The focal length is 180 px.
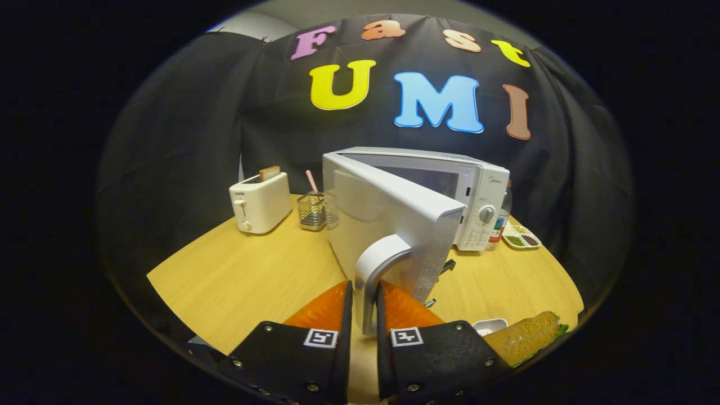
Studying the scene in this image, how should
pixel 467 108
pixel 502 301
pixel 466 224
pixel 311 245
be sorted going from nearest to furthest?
pixel 502 301
pixel 466 224
pixel 311 245
pixel 467 108

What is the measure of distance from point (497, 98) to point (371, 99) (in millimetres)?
539

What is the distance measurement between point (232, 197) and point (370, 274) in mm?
508

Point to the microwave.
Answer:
(444, 190)

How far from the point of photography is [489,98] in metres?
0.471

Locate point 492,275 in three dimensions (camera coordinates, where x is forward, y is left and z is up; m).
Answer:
(0.326, -0.293, -0.175)

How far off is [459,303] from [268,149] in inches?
40.58

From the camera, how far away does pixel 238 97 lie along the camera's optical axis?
24.91 inches

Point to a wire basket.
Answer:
(313, 212)

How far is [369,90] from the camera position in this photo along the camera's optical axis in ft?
2.011

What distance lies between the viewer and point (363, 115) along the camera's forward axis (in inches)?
26.24

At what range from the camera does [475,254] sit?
0.411m

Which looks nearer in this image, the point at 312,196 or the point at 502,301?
the point at 502,301

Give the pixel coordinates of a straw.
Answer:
(311, 181)

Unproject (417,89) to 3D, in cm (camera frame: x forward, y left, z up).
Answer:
(55.8, -20.6, 54.8)

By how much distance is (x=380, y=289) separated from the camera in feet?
0.402

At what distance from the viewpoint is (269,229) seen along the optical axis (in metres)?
0.509

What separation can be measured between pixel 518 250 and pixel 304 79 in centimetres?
115.7

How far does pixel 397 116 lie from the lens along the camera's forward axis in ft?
2.082

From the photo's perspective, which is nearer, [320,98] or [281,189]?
[281,189]

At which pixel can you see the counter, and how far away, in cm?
(247,282), 30.9 cm
